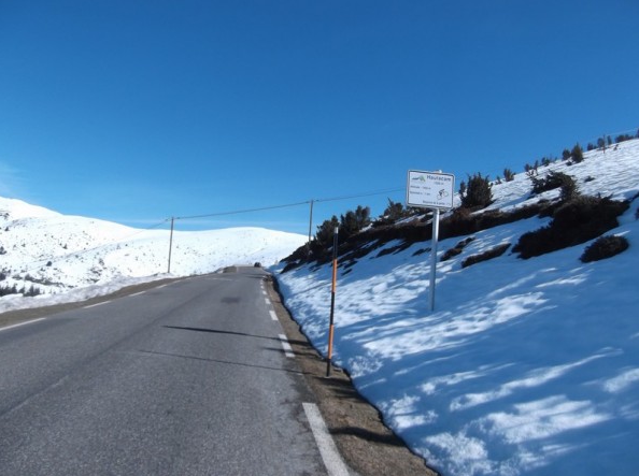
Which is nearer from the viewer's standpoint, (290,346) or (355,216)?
(290,346)

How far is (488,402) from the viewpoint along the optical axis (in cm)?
474

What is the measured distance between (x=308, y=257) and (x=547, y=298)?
135 feet

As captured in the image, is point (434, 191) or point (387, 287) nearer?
point (434, 191)

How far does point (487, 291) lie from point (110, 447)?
7.42 meters

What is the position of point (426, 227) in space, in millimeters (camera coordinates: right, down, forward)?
(4400, -439, 19588)

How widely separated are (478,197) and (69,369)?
1986cm

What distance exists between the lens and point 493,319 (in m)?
7.54

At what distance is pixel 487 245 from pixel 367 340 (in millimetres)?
6764

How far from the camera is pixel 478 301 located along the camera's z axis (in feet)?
29.2

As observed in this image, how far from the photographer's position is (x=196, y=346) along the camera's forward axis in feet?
27.7

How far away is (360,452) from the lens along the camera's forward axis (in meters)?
4.23

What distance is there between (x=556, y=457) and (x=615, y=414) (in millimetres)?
735

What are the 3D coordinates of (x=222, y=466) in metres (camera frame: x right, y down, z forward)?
(-0.75, 1.77, 3.68)

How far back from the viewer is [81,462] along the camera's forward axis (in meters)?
3.61

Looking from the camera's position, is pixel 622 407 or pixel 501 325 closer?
pixel 622 407

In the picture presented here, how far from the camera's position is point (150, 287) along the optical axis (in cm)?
2563

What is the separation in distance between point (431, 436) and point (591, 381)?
5.25 ft

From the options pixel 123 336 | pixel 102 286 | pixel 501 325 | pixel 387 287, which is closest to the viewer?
pixel 501 325

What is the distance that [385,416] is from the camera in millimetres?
5284

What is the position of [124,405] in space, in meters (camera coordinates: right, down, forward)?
(-2.03, 1.75, 4.95)

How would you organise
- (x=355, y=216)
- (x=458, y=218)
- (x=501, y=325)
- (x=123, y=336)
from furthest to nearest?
(x=355, y=216) > (x=458, y=218) > (x=123, y=336) > (x=501, y=325)

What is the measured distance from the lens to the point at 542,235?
11.7 m
